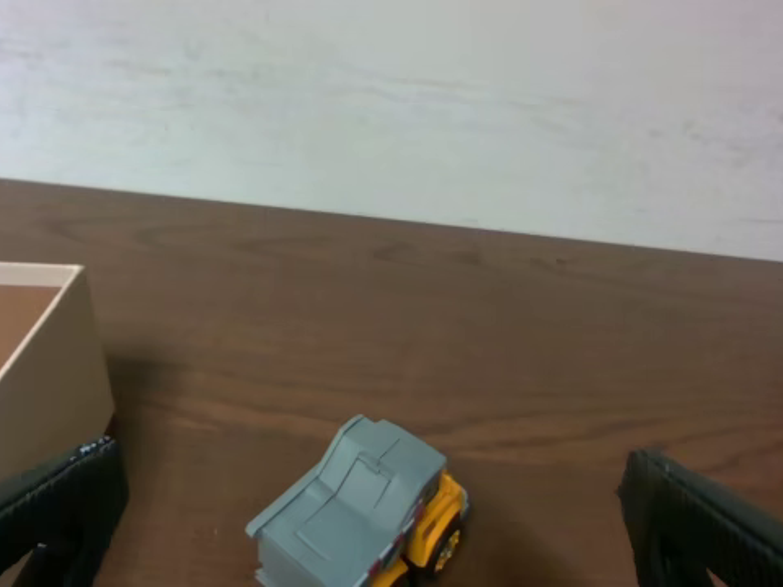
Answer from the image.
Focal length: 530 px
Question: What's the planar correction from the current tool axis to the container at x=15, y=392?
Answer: It's 14 cm to the left and 5 cm down in the gripper's frame.

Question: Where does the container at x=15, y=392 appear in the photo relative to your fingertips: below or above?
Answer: In the photo, the container at x=15, y=392 is above the fingertips.

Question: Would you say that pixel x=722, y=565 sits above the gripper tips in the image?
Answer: No.

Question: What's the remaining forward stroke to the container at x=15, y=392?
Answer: That'd be 10 cm.

